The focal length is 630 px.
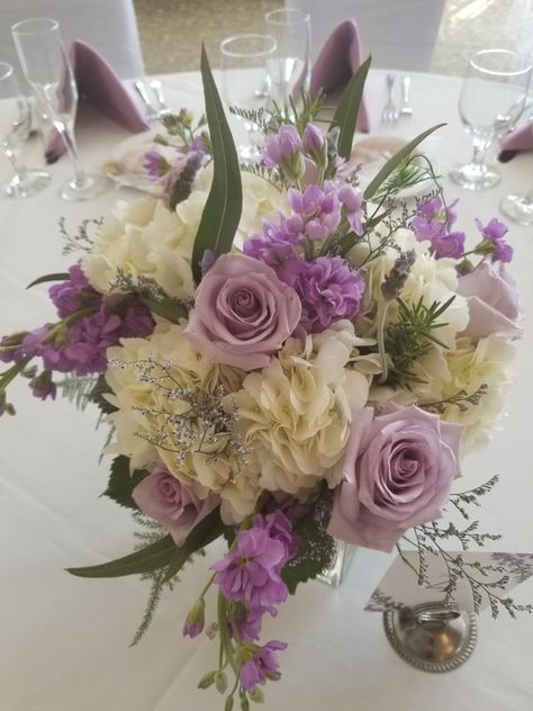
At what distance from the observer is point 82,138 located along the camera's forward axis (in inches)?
49.6

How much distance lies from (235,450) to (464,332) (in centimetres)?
20

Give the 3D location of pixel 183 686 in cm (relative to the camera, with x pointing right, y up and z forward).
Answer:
(-8, -31, 59)

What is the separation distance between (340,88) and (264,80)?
25cm

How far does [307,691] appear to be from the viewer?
0.58 meters

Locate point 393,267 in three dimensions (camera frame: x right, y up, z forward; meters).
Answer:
(0.09, 0.06, 0.43)

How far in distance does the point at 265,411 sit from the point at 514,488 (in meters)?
0.41

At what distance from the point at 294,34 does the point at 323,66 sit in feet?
0.60

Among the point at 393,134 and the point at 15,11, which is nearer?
the point at 393,134

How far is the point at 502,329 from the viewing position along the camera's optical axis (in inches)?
18.8

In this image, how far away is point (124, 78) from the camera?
1.82 m

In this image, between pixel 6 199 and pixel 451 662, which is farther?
pixel 6 199

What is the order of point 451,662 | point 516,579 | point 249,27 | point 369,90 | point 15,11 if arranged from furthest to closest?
point 249,27 > point 15,11 > point 369,90 > point 451,662 > point 516,579

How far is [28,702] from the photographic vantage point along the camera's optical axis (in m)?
0.58

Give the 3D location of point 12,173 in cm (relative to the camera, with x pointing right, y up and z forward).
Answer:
(-48, 34, 119)

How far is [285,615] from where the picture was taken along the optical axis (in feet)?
2.05

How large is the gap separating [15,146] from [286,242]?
0.92m

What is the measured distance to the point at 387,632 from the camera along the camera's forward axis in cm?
61

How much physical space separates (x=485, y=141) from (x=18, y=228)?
2.63 ft

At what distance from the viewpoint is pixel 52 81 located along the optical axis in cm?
110

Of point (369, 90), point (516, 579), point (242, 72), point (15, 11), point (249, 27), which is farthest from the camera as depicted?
point (249, 27)

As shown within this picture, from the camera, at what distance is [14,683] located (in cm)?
60

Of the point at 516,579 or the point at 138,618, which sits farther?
the point at 138,618
